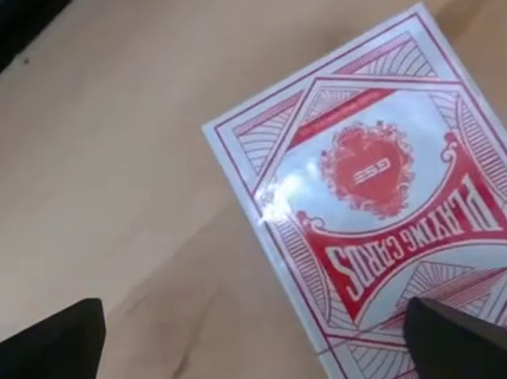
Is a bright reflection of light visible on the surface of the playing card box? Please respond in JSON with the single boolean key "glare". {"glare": true}
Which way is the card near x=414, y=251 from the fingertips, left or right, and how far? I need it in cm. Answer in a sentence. Relative to the jaws, the side-to-side position of the card near x=414, y=251 is 4.0 centimetres right.
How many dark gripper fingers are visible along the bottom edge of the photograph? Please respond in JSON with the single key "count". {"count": 2}
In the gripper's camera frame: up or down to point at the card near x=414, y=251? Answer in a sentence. Aiming the end effector at the card near x=414, y=251 requires, in the camera image, a move up.
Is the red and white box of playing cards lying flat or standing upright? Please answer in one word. Flat
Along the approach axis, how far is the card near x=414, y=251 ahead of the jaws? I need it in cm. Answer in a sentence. Looking down the gripper's axis, the fingertips are behind the card near x=414, y=251 by 1.2 centimetres.
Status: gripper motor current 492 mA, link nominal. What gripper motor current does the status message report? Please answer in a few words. 492 mA
